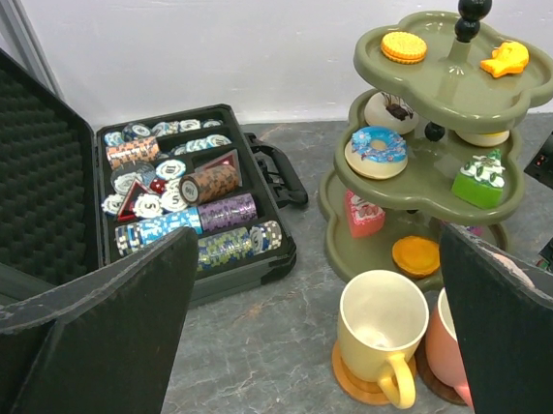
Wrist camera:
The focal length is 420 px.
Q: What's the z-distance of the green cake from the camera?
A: about 16.8 inches
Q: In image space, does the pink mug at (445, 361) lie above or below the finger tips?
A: below
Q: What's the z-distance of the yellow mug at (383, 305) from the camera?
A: about 16.7 inches
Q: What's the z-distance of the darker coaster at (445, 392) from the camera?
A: about 16.6 inches
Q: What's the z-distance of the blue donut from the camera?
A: about 17.8 inches
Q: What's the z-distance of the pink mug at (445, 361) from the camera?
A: about 15.4 inches
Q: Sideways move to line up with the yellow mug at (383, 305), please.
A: right by 2.5 inches
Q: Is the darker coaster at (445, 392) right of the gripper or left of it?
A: right
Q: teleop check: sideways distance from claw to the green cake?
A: right by 6.4 inches
